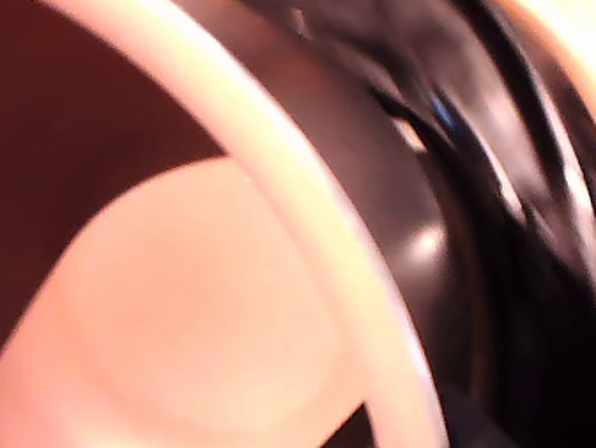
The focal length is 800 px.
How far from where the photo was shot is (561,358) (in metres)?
0.186

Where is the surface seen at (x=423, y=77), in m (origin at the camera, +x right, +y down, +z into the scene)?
(0.033, -0.039, 0.209)

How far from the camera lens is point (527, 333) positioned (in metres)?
0.190

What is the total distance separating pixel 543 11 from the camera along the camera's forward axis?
34.4 centimetres

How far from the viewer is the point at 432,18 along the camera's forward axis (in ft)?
0.688

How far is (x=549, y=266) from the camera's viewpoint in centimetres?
18.8

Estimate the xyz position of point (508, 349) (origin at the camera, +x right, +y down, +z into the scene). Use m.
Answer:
(0.051, 0.031, 0.192)

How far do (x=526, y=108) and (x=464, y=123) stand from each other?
16 millimetres

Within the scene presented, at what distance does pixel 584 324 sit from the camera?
0.601 feet

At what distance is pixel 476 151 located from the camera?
7.88 inches

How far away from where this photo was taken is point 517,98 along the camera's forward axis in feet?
0.645

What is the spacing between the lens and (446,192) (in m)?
0.202

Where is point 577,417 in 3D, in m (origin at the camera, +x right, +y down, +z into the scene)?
(0.066, 0.046, 0.183)
